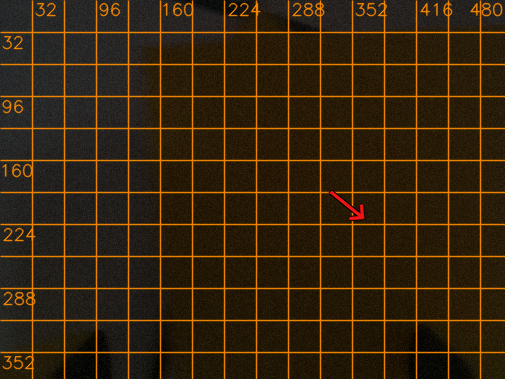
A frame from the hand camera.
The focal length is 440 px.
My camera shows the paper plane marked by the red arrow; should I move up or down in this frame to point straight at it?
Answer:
Shift up, then it points at the paper plane marked by the red arrow.
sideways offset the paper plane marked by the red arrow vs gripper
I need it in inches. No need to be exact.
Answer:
Looks like 1 in right.
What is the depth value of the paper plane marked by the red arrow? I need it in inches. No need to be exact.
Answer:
It's about 4 in away.
